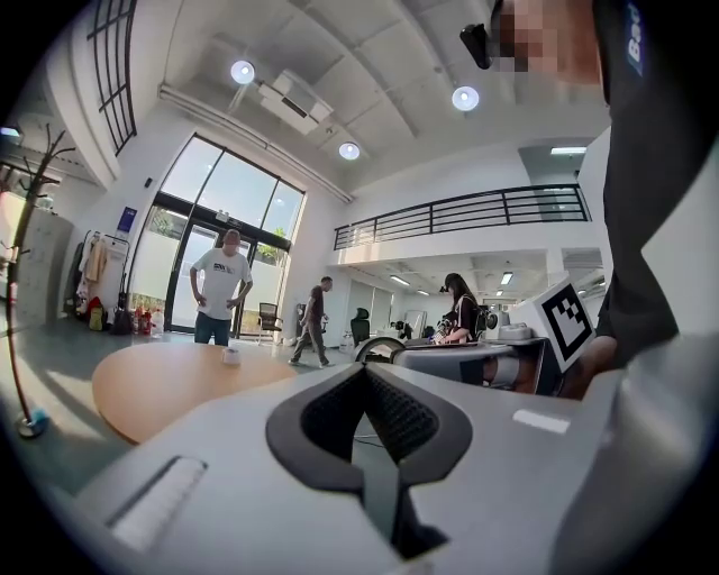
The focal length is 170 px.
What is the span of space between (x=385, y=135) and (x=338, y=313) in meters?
5.762

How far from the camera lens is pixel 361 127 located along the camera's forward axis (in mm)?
3804

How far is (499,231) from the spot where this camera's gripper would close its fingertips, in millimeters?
3520

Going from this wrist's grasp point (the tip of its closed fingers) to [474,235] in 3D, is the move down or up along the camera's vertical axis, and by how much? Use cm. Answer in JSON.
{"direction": "up", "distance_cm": 92.3}

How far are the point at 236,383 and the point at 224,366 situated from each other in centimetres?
20.7

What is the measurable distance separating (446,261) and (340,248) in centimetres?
309.8

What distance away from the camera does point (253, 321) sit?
3.824 m

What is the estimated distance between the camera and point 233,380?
2.050ft

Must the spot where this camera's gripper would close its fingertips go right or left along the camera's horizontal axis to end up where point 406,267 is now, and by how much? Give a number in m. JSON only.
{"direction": "right", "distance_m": 1.252}

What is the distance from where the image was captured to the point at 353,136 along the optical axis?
411.5 centimetres

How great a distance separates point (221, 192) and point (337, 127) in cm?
352.2

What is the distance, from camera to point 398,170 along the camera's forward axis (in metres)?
4.291

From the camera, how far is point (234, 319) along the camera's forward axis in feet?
11.309

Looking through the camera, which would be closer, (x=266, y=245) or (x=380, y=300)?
(x=266, y=245)

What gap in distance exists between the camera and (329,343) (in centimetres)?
518.5

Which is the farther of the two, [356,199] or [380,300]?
[380,300]

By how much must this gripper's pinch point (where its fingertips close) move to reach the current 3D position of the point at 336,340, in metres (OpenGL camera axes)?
(-0.853, -1.898, -5.314)

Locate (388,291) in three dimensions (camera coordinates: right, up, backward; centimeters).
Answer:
(109.7, -38.3, -702.1)

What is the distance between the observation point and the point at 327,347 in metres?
5.034

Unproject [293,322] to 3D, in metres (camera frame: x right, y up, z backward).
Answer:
(-1.842, -1.102, -4.337)

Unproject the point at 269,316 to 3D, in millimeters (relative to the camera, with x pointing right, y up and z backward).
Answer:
(-2401, -879, -4024)

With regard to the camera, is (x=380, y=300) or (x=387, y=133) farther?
(x=380, y=300)

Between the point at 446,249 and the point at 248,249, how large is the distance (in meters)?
4.529

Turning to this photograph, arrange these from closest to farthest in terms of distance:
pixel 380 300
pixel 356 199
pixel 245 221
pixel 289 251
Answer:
1. pixel 245 221
2. pixel 289 251
3. pixel 356 199
4. pixel 380 300

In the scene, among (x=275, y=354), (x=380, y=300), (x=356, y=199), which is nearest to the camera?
(x=275, y=354)

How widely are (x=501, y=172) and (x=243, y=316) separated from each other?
6786mm

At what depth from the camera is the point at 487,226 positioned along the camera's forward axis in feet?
8.729
